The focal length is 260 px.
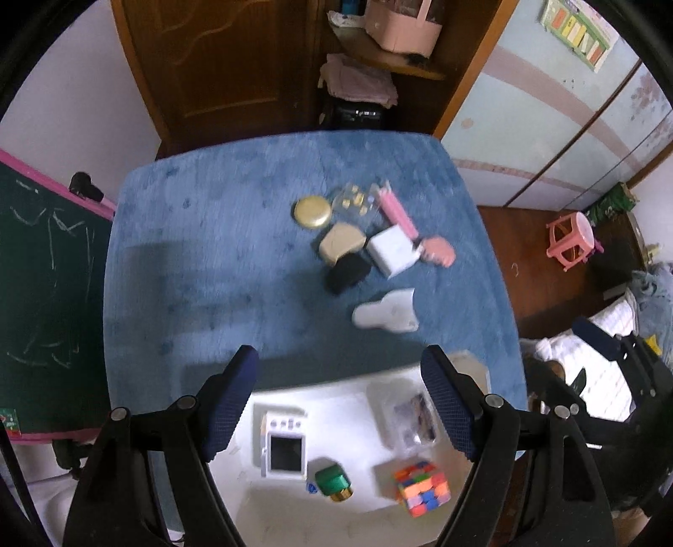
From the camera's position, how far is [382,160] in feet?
1.39

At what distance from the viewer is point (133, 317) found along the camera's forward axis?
29.3 centimetres

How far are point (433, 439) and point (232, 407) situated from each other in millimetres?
287

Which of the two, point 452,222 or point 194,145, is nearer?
point 452,222

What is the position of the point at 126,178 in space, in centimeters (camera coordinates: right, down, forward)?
(-41.9, -20.5, 35.6)

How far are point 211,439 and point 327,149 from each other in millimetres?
454

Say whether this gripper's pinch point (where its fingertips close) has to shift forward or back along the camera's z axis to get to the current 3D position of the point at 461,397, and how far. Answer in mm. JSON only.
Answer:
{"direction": "back", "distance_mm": 55}

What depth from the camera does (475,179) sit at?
40.73 inches

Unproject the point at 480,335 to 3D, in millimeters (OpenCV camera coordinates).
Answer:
(220, 84, 350)

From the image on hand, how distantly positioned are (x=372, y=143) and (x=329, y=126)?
2.230 feet

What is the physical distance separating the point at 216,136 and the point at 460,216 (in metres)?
1.43

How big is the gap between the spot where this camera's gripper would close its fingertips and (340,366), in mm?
198

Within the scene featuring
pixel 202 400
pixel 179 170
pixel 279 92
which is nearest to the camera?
pixel 202 400

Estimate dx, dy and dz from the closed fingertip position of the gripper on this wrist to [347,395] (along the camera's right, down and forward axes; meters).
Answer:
(0.013, 0.109, 0.174)

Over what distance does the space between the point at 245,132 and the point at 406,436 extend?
1577 mm

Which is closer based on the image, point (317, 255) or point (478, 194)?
point (317, 255)

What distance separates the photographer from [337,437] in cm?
28.7

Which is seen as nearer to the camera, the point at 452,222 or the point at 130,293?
the point at 130,293

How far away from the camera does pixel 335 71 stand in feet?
2.62

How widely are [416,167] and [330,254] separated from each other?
0.830 ft

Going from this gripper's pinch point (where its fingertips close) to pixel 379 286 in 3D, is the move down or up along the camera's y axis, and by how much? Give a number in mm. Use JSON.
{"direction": "up", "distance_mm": 28}

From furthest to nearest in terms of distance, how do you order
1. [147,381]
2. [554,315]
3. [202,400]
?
[554,315], [147,381], [202,400]

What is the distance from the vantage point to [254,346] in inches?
12.20

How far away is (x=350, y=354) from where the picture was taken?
0.32m

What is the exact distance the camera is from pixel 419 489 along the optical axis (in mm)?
225

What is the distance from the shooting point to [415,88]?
0.72 metres

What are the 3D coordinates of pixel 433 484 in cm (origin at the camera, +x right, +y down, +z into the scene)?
(11.6, 24.8, 22.7)
